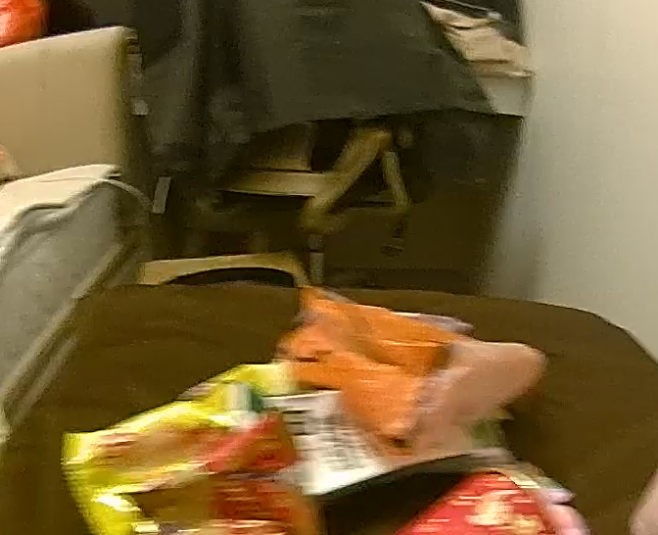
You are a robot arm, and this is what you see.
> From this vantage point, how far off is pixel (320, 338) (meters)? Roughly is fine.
0.36 meters
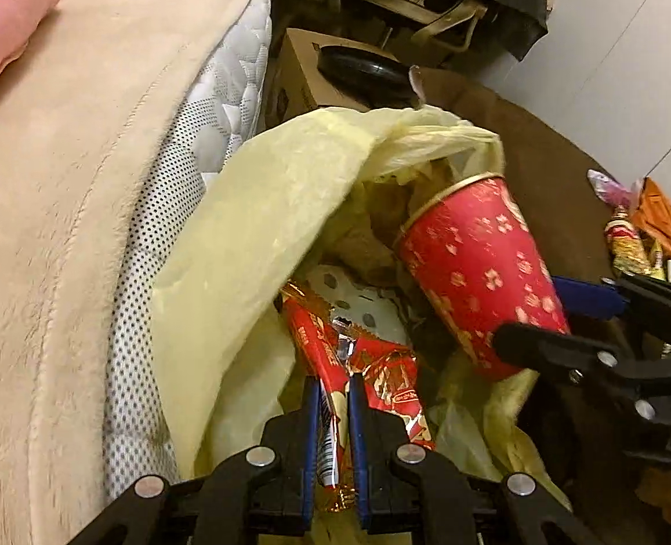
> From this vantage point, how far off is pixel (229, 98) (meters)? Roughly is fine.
0.23 meters
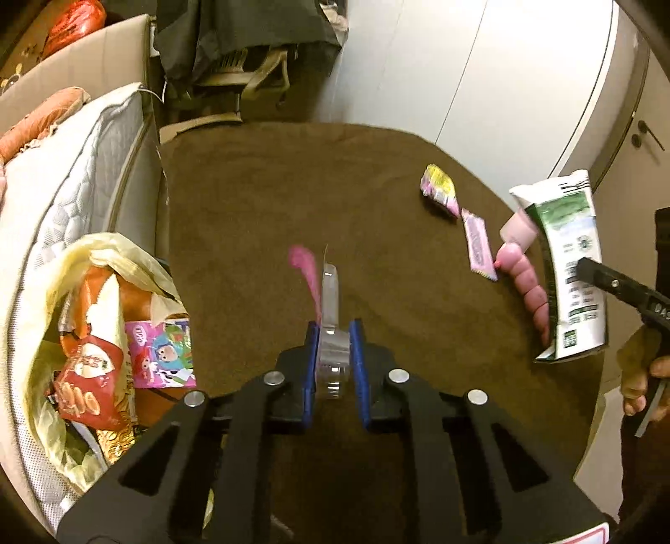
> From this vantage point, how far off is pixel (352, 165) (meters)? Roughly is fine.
0.32 meters
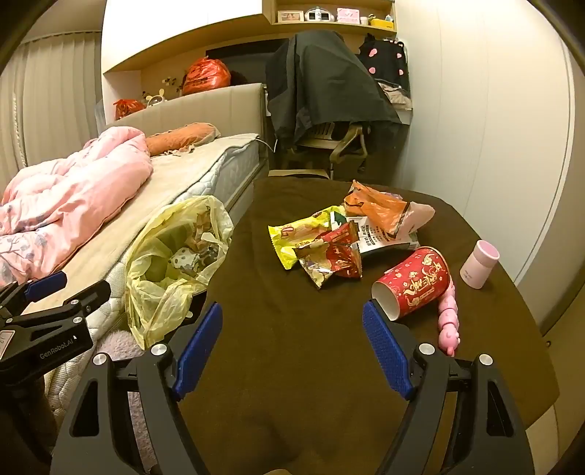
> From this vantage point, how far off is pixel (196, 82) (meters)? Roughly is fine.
1.13 meters
